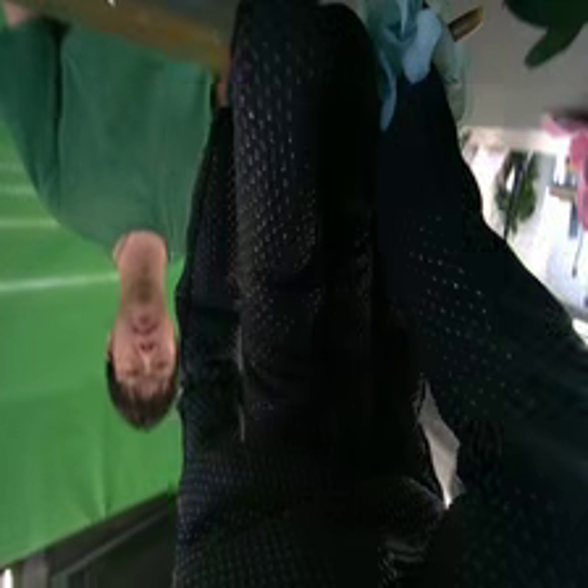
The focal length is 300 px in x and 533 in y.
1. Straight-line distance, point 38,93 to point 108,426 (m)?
1.02
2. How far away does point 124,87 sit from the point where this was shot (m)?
0.63
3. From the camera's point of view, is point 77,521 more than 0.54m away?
yes
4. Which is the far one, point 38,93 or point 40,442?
point 40,442
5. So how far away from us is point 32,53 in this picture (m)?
0.59
